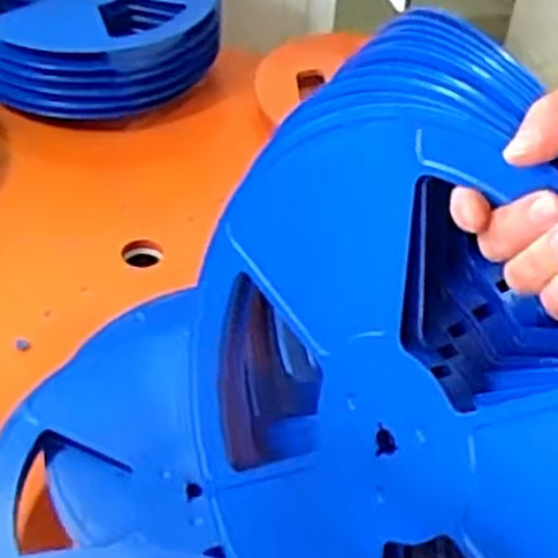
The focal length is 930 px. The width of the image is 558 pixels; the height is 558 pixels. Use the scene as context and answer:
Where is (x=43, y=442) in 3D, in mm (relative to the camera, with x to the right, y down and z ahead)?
(-189, 131, 762)

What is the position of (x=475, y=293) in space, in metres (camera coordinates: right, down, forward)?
(0.103, 0.008, 0.482)

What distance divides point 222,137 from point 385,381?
0.73m

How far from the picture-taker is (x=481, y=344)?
1.531 ft

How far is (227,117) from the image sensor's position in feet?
3.80

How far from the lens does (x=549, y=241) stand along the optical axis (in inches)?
14.52

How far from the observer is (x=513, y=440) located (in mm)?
407

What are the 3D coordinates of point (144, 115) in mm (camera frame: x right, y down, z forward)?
(-163, -199, 1133)

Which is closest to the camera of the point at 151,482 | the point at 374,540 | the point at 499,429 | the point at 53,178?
the point at 499,429

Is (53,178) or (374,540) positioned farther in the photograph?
(53,178)

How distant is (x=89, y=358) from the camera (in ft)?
2.64

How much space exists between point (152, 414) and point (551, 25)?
1.51m

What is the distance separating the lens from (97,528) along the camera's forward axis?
714mm

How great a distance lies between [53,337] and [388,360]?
1.747 ft

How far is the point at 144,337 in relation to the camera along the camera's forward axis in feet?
2.69

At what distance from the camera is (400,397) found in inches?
17.80

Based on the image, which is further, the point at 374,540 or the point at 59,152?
the point at 59,152

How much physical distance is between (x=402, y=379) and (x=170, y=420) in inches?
13.81

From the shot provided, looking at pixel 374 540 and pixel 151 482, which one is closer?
pixel 374 540

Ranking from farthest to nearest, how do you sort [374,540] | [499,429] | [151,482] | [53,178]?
[53,178] > [151,482] > [374,540] > [499,429]

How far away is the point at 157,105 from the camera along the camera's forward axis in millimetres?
1135

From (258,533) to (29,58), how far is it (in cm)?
69.9
